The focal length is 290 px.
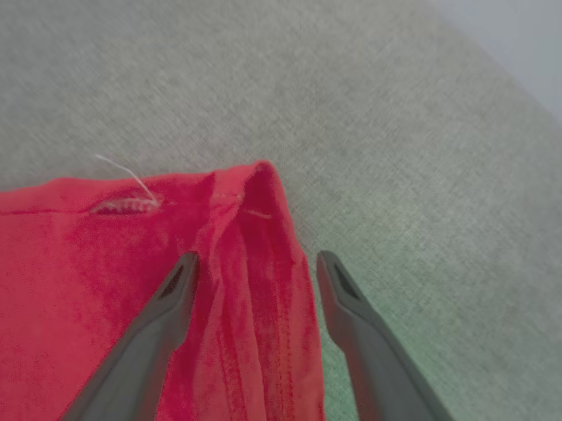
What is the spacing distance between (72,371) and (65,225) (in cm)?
5.5

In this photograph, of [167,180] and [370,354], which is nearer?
[370,354]

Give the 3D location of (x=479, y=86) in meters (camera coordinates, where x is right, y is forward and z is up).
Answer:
(0.103, 0.158, 0.065)

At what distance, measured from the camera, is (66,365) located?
9.9cm

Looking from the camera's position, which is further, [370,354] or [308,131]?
[308,131]

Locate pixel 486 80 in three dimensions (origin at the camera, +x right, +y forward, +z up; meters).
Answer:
(0.108, 0.160, 0.069)

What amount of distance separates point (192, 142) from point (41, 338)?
0.097m

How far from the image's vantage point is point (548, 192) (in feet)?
0.503

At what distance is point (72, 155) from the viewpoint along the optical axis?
0.364 feet

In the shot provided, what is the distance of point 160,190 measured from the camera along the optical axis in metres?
0.113

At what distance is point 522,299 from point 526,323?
0.035ft

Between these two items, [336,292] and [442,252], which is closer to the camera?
[336,292]

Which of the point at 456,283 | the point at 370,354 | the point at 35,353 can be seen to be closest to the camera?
the point at 370,354

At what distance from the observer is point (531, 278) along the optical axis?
0.141m

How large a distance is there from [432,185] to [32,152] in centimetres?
17.5

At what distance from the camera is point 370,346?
0.071 meters

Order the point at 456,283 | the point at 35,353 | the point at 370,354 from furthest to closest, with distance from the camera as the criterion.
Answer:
1. the point at 456,283
2. the point at 35,353
3. the point at 370,354

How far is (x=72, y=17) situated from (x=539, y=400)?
27.1 centimetres

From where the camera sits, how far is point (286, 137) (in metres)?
0.128

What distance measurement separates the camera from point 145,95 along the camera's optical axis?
0.394ft

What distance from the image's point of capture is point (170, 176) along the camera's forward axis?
11.5 centimetres

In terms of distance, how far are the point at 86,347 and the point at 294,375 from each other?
7.9 centimetres

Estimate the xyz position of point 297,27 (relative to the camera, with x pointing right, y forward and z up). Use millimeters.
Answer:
(8, 142, 90)
